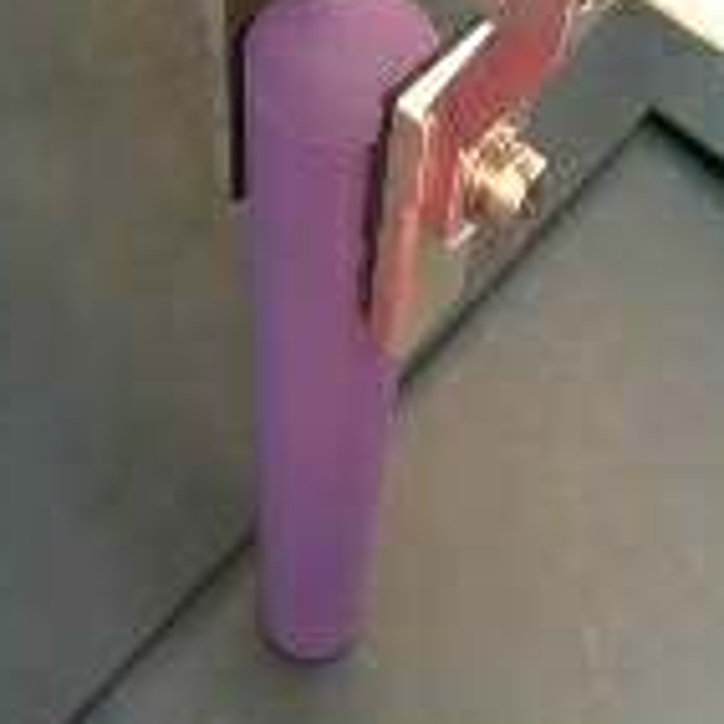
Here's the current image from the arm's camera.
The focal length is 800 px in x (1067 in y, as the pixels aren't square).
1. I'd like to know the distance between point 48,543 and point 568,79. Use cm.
24.2cm
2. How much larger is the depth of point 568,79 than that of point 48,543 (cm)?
12.2cm
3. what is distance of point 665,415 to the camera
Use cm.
29.9cm
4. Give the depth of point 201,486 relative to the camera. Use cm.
23.9cm
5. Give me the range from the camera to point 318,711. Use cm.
23.4cm
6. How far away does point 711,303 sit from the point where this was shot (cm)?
32.7cm
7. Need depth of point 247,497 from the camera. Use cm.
24.8cm
